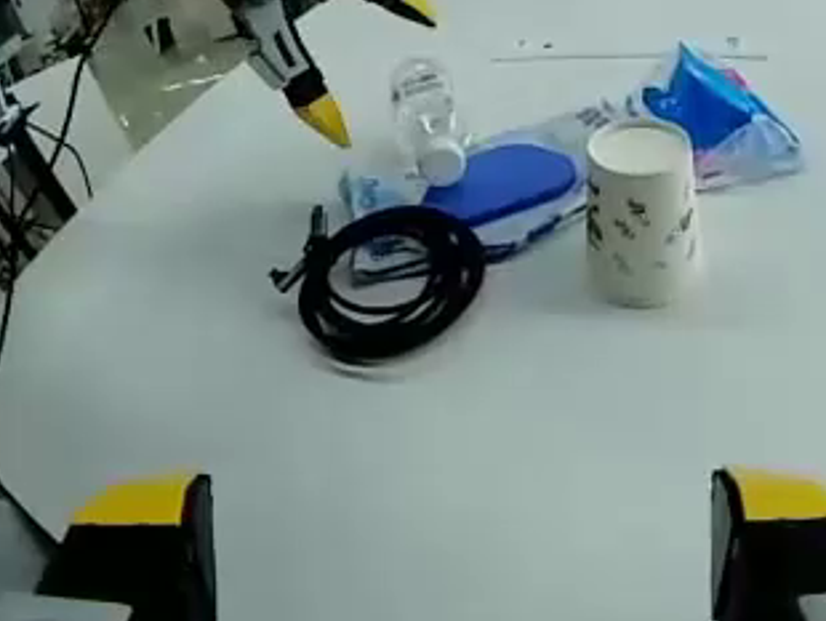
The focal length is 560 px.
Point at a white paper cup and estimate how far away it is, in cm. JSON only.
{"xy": [640, 222], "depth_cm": 26.2}
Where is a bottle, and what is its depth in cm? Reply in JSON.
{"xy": [422, 89], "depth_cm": 42.4}
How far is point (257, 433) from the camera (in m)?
0.28
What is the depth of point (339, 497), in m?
0.24
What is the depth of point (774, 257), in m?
0.28
